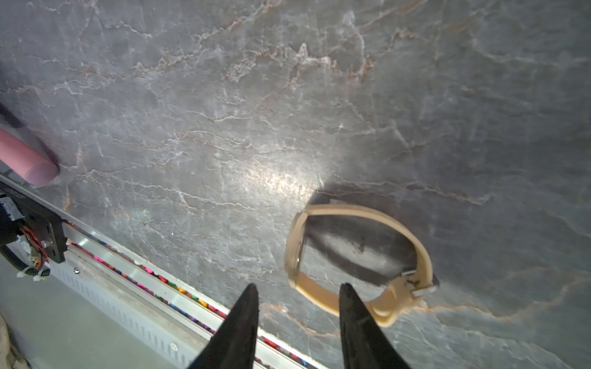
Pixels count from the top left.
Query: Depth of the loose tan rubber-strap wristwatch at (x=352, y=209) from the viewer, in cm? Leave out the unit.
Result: 11.5
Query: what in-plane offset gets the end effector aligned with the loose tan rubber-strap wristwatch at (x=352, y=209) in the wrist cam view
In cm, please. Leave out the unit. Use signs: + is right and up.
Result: (3.0, 2.3)
